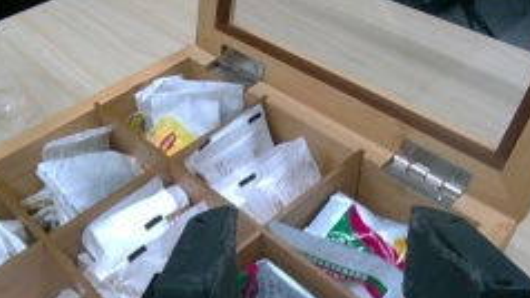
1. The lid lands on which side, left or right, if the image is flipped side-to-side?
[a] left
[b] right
a
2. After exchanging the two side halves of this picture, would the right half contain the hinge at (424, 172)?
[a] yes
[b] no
b
